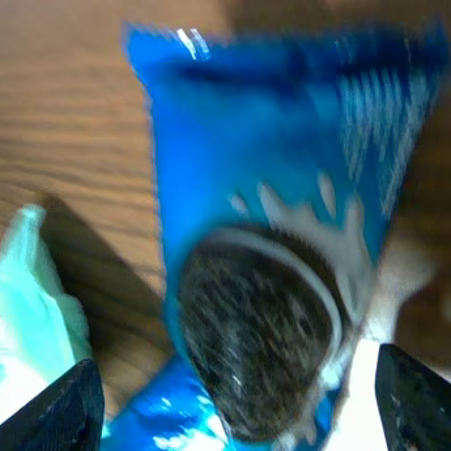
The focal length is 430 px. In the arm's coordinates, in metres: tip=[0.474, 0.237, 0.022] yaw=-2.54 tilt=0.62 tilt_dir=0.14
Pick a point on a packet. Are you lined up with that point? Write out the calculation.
Packet: pixel (288, 113)
Spot straight below the gripper: (226, 389)
Gap right in the image ≈ 0.014 m
Gap up in the image ≈ 0.058 m
Image right, in the arm's axes = (cos(yaw), sin(yaw)) = (cos(-2.54), sin(-2.54)) = (-0.824, -0.566)
Image up, in the arm's axes = (-sin(yaw), cos(yaw)) = (0.566, -0.824)
Move = gap right · image right + gap up · image up = 0.014 · (-0.824, -0.566) + 0.058 · (0.566, -0.824) = (0.021, -0.056) m
New position = tip + move = (0.474, 0.237) + (0.021, -0.056) = (0.495, 0.181) m
Length of the move = √(0.021² + (-0.056)²) = 0.060 m
Lined up (within 0.02 m)? 0.060 ≥ 0.02, so no
